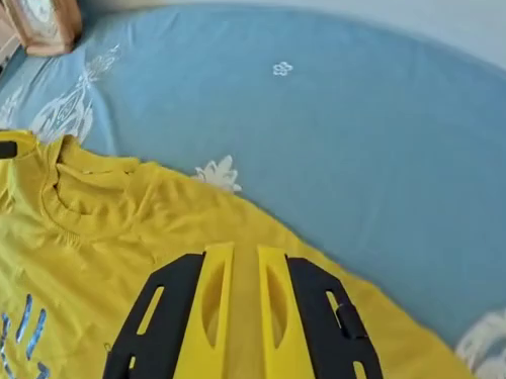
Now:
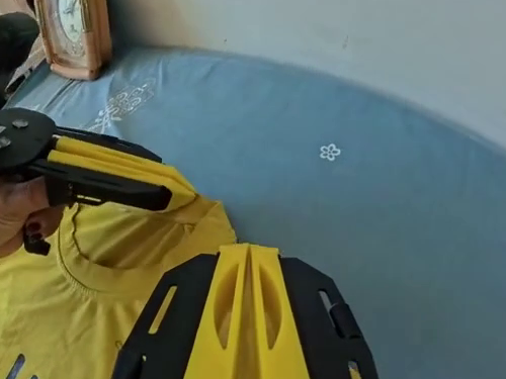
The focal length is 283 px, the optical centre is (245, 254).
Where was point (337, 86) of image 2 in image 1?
[289, 14]
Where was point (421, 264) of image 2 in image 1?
[372, 151]
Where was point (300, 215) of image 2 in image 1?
[257, 125]
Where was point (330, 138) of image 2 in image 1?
[282, 58]
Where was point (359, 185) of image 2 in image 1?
[310, 92]
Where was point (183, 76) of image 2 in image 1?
[150, 31]
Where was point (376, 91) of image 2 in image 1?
[327, 13]
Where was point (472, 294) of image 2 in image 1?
[426, 174]
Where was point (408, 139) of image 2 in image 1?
[356, 49]
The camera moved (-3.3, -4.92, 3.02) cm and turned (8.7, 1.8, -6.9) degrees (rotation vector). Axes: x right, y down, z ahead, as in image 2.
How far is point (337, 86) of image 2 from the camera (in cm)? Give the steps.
Same point in image 1: (289, 14)
Lens distortion: too large to triangulate
Depth by eye ≈ 31.4 cm
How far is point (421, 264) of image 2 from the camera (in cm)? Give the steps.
Same point in image 1: (372, 151)
Lens distortion: too large to triangulate
Depth by eye ≈ 20.5 cm
